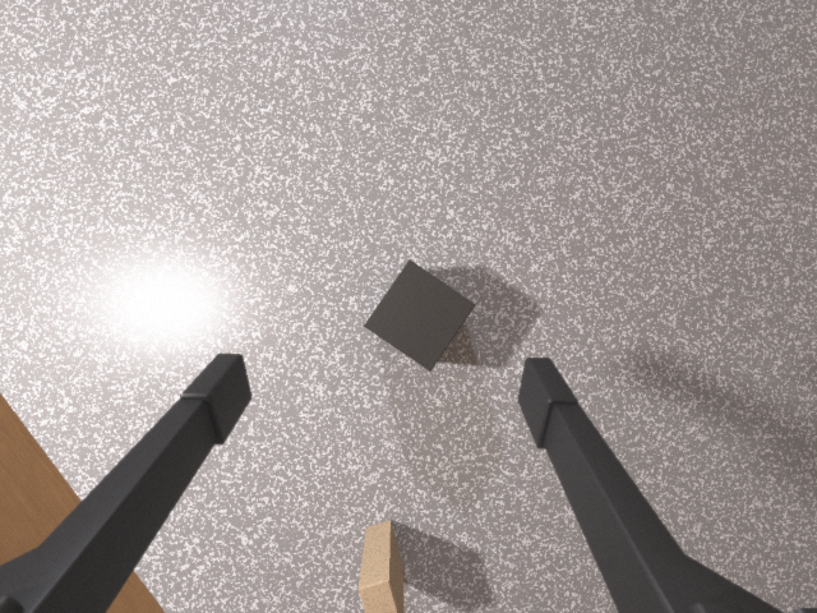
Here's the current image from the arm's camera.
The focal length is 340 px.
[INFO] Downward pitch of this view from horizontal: 88 deg
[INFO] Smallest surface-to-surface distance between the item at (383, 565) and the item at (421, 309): 12.6 centimeters
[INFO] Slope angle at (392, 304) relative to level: 0 deg
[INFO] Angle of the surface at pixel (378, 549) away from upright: 0 deg
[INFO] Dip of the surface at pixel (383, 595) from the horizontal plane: 0 deg
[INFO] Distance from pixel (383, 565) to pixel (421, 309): 16.6 centimeters
